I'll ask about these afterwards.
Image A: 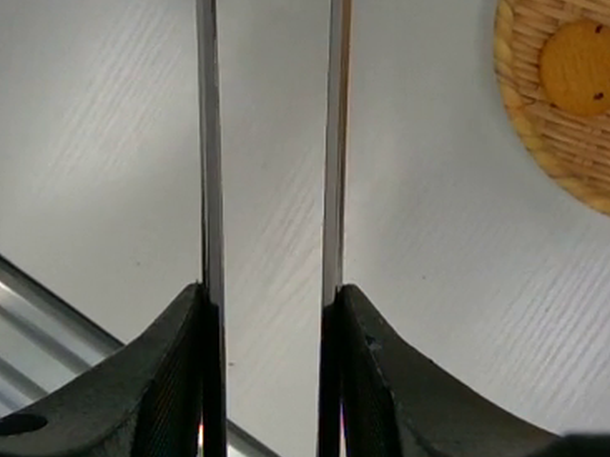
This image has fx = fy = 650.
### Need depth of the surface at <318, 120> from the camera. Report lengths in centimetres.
About 33.9 cm.

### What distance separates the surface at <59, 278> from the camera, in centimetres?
Maybe 37.2 cm.

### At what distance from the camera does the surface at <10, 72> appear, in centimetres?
I'd estimate 36.5 cm.

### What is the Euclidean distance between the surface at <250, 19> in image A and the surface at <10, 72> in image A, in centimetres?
They're about 14.4 cm apart.

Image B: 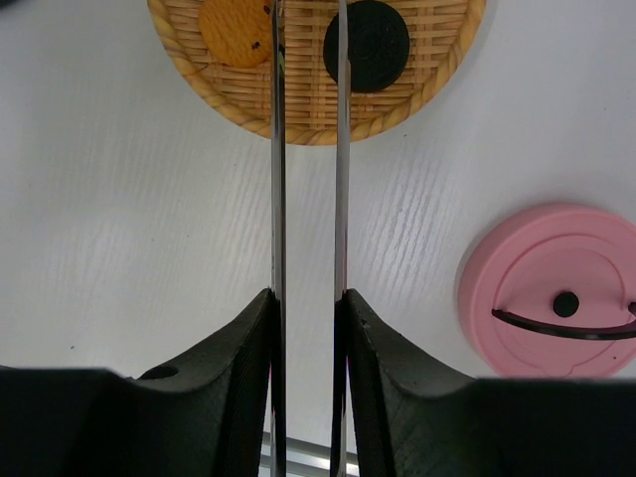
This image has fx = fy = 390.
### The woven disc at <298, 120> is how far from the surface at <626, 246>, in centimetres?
About 21.0 cm, straight-line.

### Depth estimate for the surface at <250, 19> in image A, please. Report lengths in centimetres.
Maybe 34.0 cm.

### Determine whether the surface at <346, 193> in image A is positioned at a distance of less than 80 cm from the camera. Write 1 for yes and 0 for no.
1

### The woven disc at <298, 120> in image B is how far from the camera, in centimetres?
The woven disc at <298, 120> in image B sits about 21.5 cm away.

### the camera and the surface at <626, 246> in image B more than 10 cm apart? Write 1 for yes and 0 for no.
1

